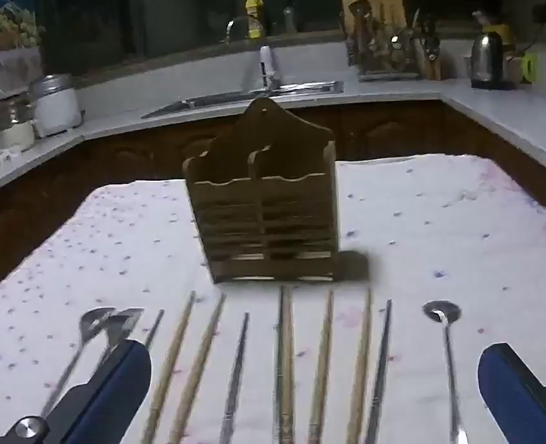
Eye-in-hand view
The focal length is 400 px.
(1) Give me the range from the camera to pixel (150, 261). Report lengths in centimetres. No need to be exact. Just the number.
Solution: 50
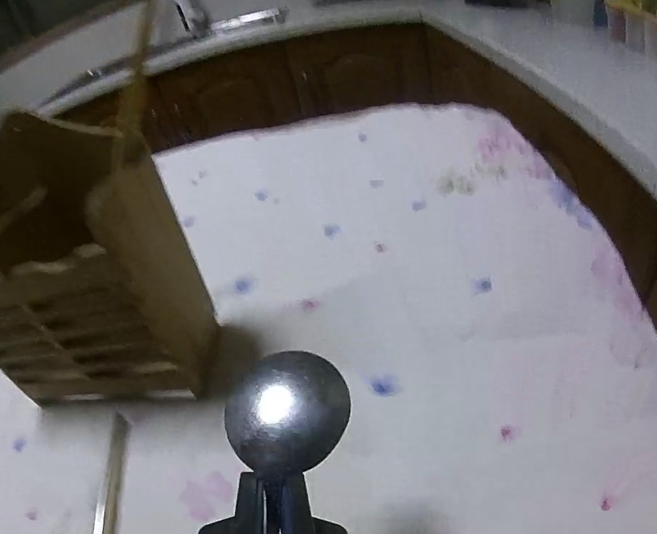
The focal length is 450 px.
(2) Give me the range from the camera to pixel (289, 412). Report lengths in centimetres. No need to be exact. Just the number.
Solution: 10
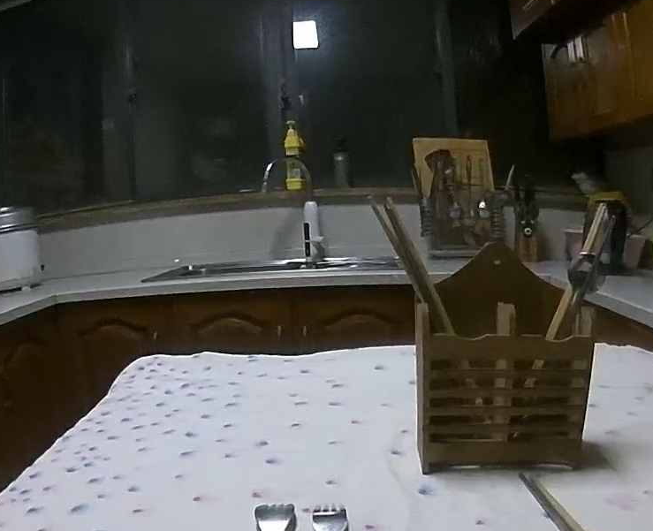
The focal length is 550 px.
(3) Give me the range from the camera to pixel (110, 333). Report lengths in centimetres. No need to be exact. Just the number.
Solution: 147
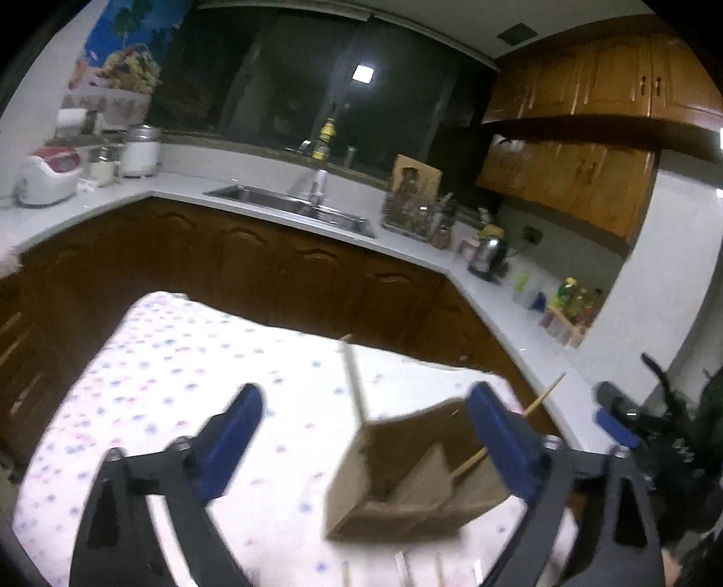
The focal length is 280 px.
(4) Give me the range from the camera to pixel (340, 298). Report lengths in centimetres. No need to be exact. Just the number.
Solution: 121
